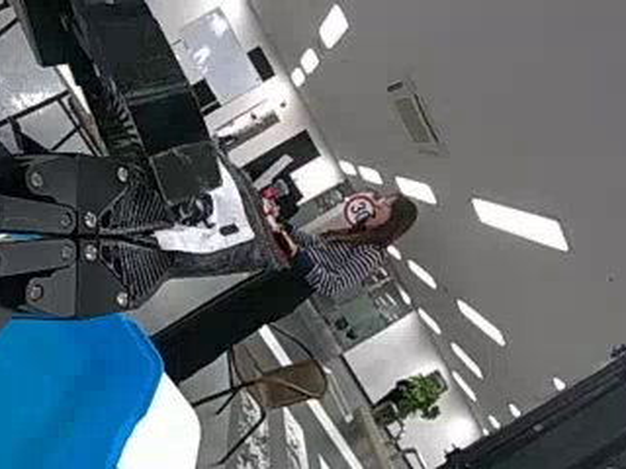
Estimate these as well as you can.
Q1. Tell me the distance from the camera to the surface at <437, 426>.
A1. 7.27 m

Q2. Determine whether the surface at <529, 43> is positioned farther from the camera than the surface at <443, 75>.
A2. No

Q3. Estimate how far from the lens the surface at <576, 202> is.
A3. 2.89 m

Q4. How far into the scene is the surface at <312, 206>, counting from the camera?
A4. 7.13 m

